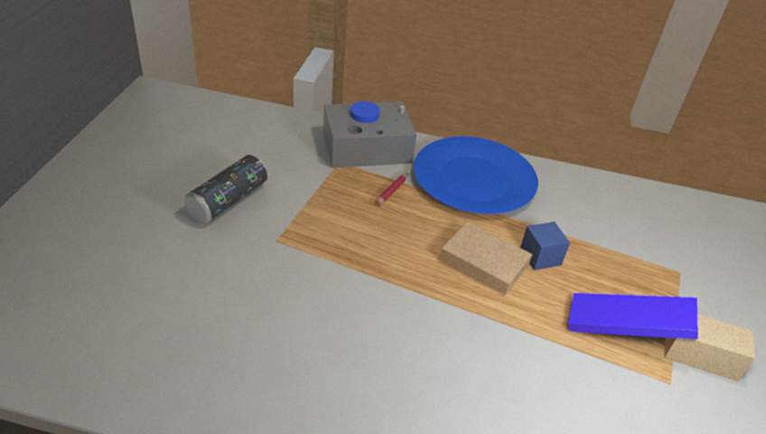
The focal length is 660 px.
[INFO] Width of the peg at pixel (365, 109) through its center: 5.1 cm
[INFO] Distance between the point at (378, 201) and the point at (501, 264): 22.8 cm
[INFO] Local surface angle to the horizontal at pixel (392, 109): 0°
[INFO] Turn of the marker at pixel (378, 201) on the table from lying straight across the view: 59°
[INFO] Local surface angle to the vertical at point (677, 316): 69°
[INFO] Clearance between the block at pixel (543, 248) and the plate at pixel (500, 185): 6.6 cm
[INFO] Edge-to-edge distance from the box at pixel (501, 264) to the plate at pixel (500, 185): 3.4 cm
